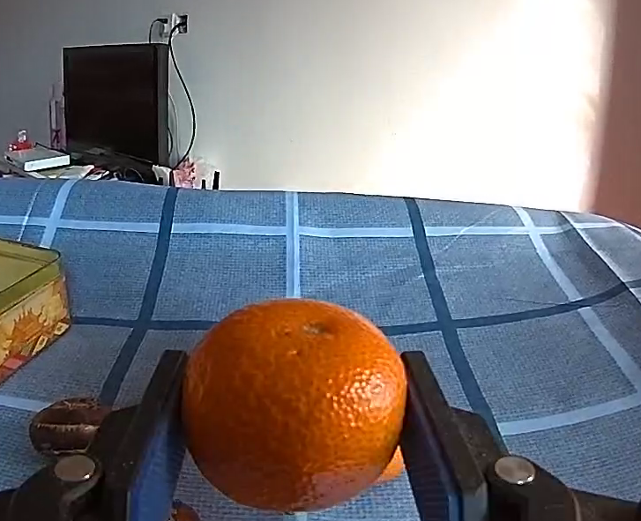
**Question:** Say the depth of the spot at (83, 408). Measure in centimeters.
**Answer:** Maybe 22.8 centimeters.

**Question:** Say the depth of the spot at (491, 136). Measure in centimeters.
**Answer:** Maybe 123.4 centimeters.

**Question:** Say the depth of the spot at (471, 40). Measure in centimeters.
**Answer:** Maybe 119.1 centimeters.

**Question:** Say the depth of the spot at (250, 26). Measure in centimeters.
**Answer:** Maybe 160.6 centimeters.

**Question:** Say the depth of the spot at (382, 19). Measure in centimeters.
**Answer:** Maybe 132.3 centimeters.

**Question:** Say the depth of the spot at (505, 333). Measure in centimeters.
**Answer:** Maybe 35.1 centimeters.

